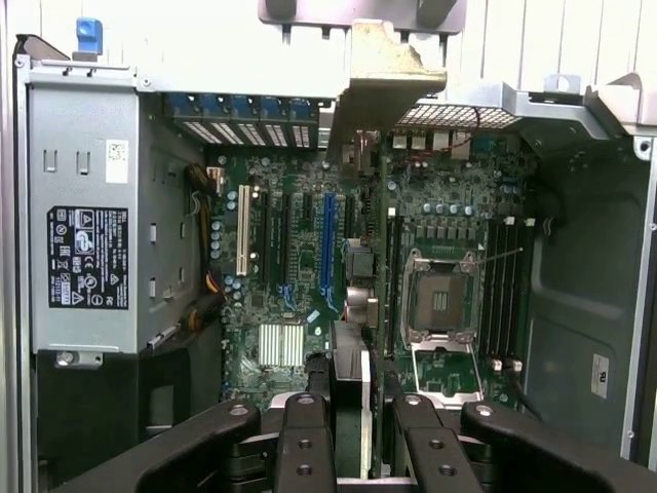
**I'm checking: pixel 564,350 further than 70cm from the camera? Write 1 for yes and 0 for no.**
0

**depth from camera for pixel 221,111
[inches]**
11.0

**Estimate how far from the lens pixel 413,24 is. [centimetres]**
40.3

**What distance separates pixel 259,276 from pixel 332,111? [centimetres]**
18.3

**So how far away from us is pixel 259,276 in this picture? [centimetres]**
39.8

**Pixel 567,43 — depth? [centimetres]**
41.1

